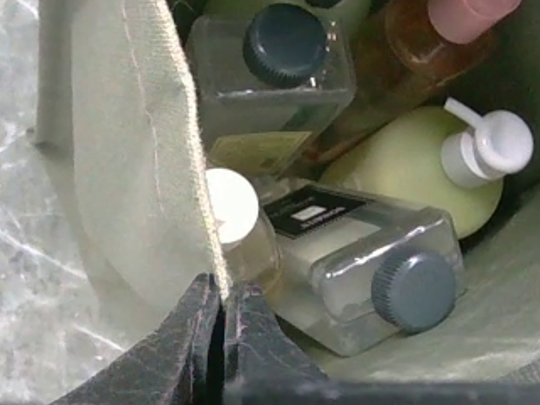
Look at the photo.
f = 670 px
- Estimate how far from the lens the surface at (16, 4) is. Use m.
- 0.447 m
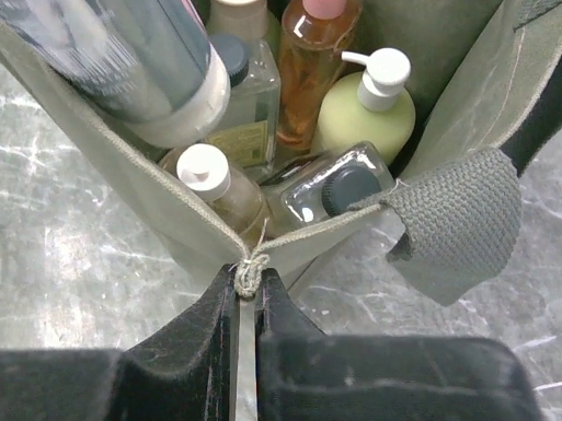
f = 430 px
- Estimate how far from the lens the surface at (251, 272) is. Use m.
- 0.130 m
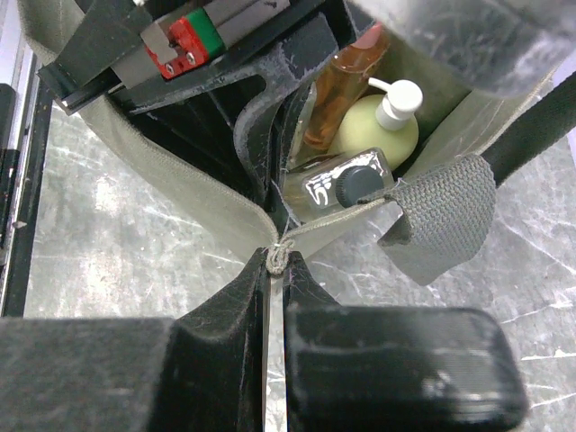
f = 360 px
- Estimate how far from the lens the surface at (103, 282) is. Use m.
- 0.387 m
